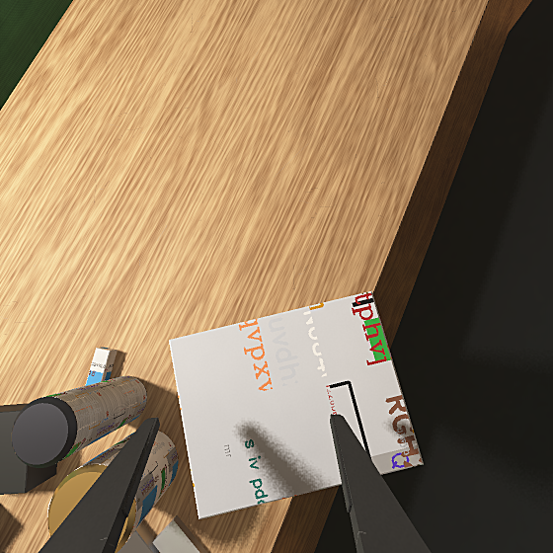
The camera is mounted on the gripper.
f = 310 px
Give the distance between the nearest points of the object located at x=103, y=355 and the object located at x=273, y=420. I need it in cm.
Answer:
16.0
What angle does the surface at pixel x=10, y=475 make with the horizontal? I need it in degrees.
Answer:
0
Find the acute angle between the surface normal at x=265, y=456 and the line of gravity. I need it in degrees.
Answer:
0
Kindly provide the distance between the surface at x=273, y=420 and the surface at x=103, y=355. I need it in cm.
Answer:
31.6
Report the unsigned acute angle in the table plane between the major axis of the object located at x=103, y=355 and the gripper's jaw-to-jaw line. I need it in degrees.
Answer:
78
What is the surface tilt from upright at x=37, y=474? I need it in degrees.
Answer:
0
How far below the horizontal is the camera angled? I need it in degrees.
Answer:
79
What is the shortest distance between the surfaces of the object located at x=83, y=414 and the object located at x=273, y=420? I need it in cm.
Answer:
12.8
